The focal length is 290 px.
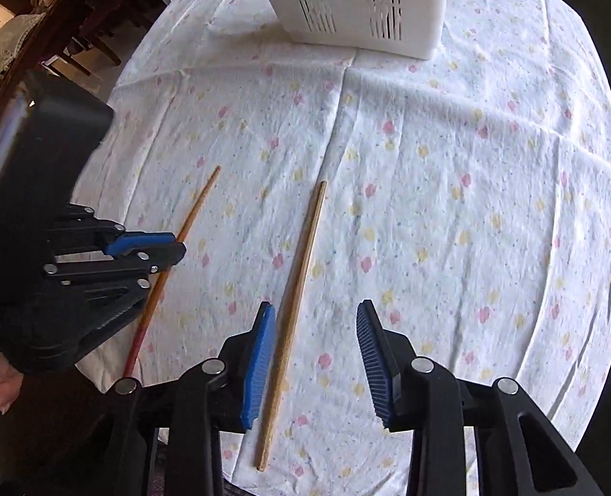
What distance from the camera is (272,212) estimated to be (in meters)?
0.209

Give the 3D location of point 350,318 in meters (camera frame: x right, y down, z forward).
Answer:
(0.029, 0.046, 0.186)

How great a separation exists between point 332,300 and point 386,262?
44 mm

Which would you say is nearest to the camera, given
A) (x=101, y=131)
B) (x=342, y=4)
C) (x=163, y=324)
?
(x=101, y=131)

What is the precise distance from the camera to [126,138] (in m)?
0.268

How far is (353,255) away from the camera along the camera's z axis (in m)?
0.191

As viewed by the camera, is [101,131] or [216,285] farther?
[216,285]

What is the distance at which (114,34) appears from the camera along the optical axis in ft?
5.244

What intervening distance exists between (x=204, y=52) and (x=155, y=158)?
5.19 inches

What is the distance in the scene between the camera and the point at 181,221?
23.0 cm

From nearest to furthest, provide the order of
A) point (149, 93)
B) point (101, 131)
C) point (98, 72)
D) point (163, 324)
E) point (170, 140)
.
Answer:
point (101, 131) → point (163, 324) → point (170, 140) → point (149, 93) → point (98, 72)

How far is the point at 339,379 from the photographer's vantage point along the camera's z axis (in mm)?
183

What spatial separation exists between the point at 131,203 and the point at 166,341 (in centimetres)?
13.7

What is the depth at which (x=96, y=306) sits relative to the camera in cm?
10.4

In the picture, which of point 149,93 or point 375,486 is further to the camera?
point 149,93

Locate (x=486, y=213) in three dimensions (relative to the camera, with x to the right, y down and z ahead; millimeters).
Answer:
(122, -23, 170)

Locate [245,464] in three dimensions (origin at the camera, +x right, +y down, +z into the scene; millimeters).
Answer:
(-50, 179, 190)

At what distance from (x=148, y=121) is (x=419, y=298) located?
0.306 meters

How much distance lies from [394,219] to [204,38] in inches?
11.54

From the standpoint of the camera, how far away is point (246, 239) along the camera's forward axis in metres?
0.212

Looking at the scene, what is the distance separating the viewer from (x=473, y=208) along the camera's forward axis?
173 mm

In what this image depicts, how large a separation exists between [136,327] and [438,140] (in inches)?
11.59

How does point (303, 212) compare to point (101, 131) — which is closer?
point (101, 131)
